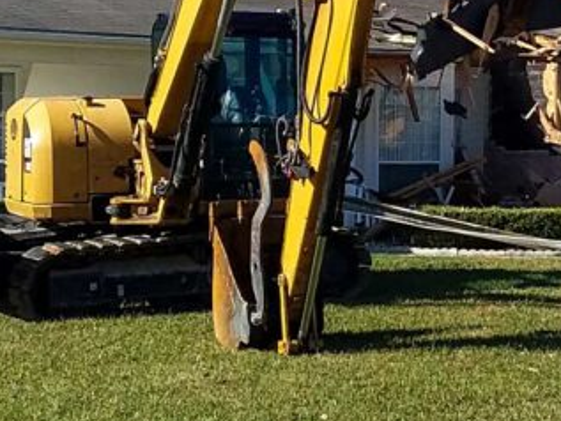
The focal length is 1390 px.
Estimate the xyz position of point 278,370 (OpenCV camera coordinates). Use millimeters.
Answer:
(-4, 1062, 9331)

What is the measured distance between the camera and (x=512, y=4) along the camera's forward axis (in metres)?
13.2

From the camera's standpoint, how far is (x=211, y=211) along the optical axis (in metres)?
11.8

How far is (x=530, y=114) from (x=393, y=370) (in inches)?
516

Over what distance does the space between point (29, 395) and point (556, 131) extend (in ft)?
46.9

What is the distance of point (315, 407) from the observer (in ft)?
26.9

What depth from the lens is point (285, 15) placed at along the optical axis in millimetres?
12633

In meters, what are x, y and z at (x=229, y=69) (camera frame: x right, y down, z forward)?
(-0.44, -1.25, 12.43)

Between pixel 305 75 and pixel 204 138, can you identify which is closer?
pixel 305 75

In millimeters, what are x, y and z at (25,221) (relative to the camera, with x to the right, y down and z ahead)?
(-2292, 100, 13075)

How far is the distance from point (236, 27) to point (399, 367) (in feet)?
13.7

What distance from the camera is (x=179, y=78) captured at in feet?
38.6

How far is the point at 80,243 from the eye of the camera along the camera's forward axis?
467 inches

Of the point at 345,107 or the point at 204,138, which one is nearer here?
the point at 345,107

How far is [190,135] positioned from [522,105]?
11.7 meters

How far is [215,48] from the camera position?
1156cm

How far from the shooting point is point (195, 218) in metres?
12.2

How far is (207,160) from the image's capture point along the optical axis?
40.1ft

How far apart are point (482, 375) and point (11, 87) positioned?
11.2 meters

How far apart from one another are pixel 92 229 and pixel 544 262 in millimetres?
6282
